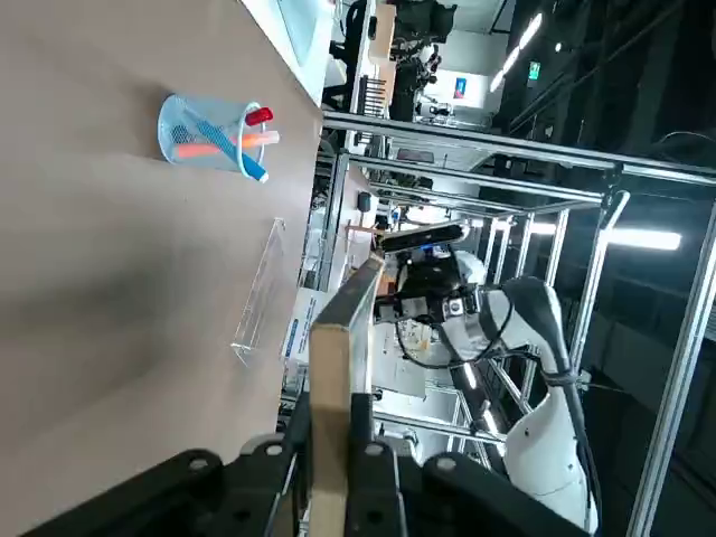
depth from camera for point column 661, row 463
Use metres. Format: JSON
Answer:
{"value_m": 1.276}
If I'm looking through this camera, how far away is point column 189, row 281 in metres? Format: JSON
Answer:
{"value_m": 0.635}
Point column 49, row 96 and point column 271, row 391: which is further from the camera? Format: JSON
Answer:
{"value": "point column 271, row 391"}
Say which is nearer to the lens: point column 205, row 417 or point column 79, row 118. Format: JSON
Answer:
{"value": "point column 79, row 118"}
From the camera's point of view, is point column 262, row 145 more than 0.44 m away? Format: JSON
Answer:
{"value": true}
